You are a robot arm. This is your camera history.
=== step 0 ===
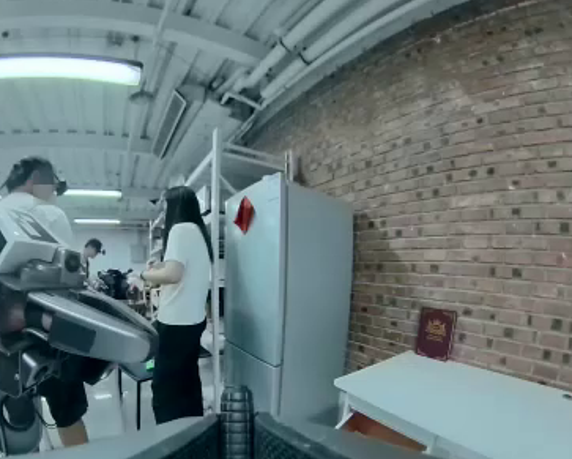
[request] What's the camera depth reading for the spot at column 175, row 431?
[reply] 6cm
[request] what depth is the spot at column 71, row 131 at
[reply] 234cm
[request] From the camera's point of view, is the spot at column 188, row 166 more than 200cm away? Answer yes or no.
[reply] yes
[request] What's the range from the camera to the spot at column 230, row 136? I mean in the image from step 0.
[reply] 261cm
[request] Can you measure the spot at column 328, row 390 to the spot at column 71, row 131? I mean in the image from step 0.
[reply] 385cm
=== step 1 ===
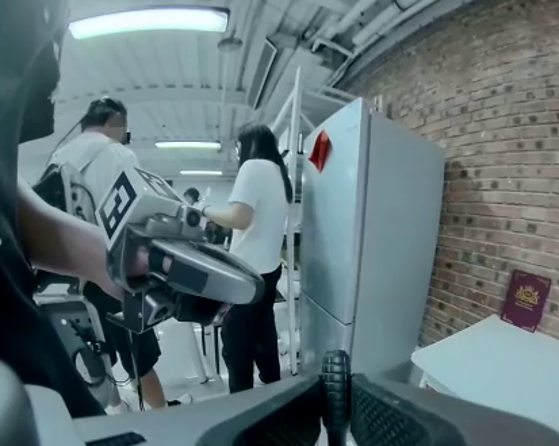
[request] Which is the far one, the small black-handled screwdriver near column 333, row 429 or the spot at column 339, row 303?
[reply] the spot at column 339, row 303
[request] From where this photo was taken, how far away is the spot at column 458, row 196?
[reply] 79cm
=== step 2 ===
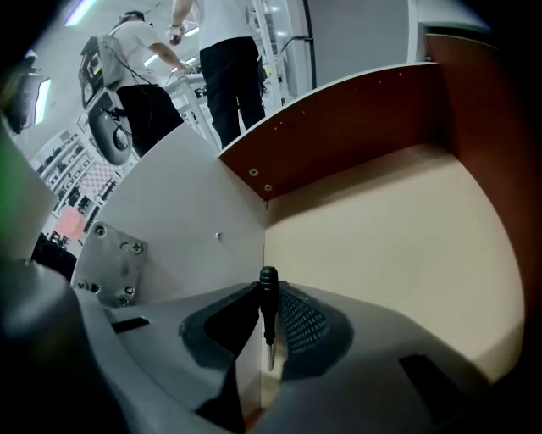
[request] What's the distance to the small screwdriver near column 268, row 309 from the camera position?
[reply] 10cm
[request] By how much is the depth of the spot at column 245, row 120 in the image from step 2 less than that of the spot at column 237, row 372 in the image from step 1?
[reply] 16cm
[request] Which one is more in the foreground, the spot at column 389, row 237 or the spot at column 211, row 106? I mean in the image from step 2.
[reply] the spot at column 389, row 237
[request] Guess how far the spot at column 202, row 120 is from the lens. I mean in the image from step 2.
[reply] 83cm
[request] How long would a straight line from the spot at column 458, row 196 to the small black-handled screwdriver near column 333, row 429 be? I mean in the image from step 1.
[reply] 114cm
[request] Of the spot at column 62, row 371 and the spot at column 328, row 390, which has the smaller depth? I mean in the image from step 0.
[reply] the spot at column 62, row 371
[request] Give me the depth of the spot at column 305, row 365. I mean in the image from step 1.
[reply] 108cm
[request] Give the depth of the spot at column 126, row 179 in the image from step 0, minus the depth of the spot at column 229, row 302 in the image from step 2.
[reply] 377cm
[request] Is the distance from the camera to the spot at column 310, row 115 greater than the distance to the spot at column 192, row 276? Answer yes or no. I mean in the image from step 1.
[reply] yes
